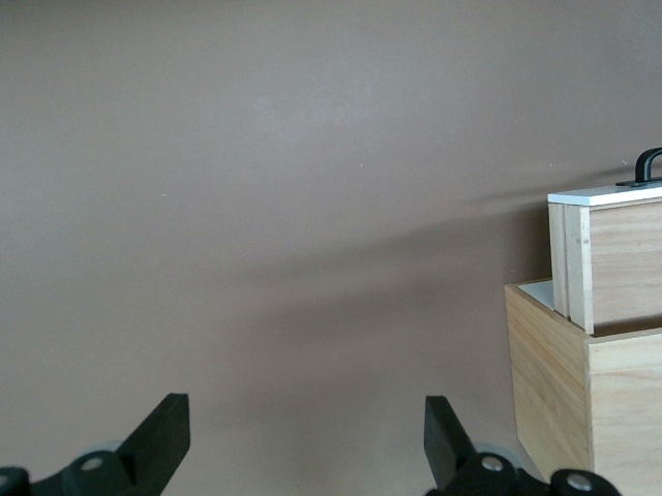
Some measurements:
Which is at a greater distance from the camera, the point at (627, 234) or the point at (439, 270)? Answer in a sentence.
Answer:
The point at (439, 270) is deeper.
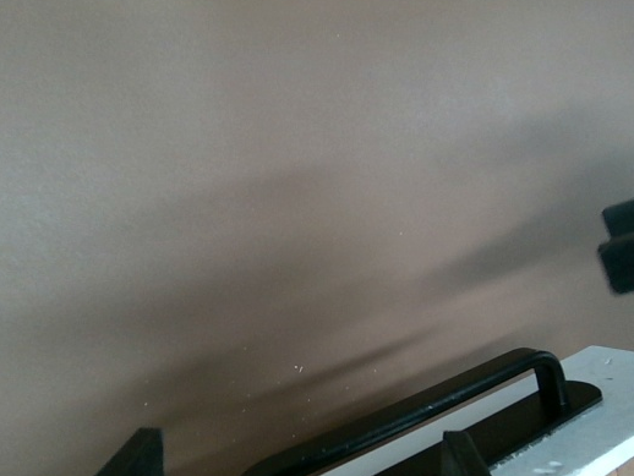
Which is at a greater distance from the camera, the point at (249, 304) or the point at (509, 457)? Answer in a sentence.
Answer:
The point at (249, 304) is deeper.
